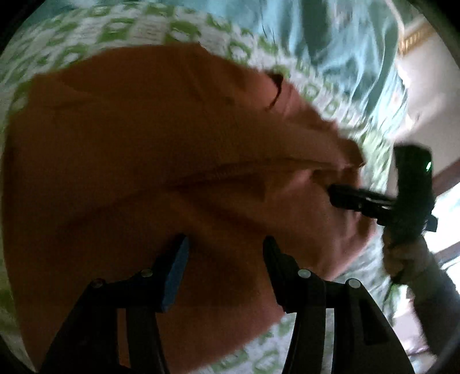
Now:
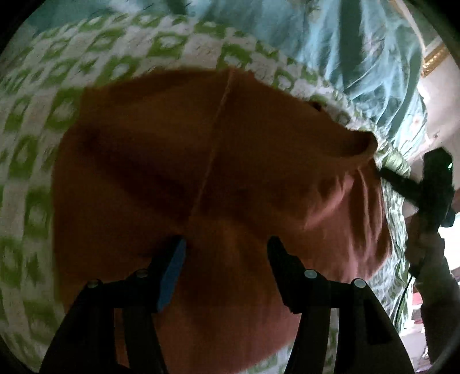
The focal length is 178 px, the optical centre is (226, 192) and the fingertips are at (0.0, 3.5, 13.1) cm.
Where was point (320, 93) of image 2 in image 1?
[283, 63]
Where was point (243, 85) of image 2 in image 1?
[194, 58]
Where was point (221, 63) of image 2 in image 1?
[168, 38]
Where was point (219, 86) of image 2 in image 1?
[170, 60]
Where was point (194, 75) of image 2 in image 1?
[142, 52]
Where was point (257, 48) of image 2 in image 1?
[207, 21]
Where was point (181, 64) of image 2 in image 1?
[128, 44]
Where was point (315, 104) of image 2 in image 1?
[277, 74]
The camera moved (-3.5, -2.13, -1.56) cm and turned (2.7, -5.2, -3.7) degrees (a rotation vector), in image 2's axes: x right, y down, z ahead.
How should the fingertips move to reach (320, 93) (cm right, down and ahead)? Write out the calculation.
Same point in image 1: (283, 63)
Lens distortion: too large to triangulate
Depth: about 21.9 cm
Right of the camera: about 14.9 cm
Down from the camera: about -15.7 cm
Offset = (right, down, depth) - fingertips = (14.9, -15.7, 21.9) - (0.0, 3.5, 13.1) = (14.9, -19.2, 8.8) cm
Between the fingers? no
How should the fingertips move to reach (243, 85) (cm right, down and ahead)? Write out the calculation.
Same point in image 1: (194, 58)
Lens distortion: too large to triangulate
Depth: about 15.3 cm
Right of the camera: about 1.6 cm
Down from the camera: about -10.6 cm
Offset = (right, down, depth) - fingertips = (1.6, -10.6, 15.3) - (0.0, 3.5, 13.1) = (1.6, -14.1, 2.2) cm
Between the fingers? no
